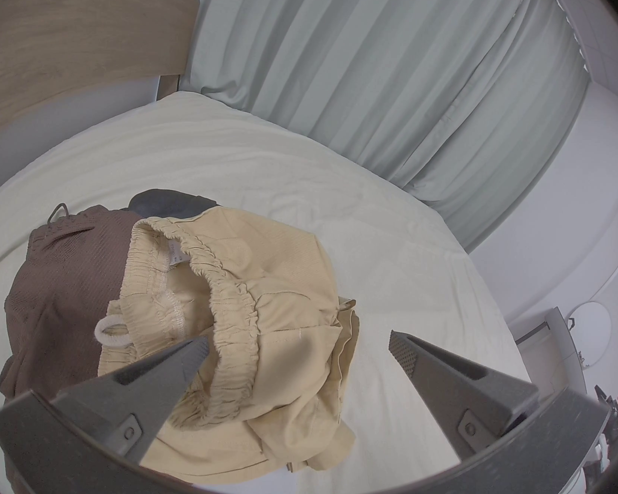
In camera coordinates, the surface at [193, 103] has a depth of 0.59 m.
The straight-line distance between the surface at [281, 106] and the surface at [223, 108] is 0.32 m.
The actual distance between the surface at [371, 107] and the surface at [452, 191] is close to 0.90 m.
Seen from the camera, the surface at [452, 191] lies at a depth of 1.25 m.
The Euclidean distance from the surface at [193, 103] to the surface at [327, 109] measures 0.67 m.
